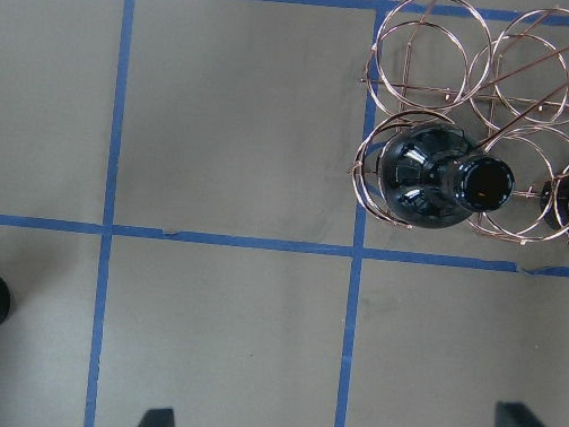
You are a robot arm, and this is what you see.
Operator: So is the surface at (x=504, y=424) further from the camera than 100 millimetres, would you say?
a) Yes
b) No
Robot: a
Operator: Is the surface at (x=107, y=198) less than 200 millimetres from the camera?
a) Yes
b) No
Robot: b
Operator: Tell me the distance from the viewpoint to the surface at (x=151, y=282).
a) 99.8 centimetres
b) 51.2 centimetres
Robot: b
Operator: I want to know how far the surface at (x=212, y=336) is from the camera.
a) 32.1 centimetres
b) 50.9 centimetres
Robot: b
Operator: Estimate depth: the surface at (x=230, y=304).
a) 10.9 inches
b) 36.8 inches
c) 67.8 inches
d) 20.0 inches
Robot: d
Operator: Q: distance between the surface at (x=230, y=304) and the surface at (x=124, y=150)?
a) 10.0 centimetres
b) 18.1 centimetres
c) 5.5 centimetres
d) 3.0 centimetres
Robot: b
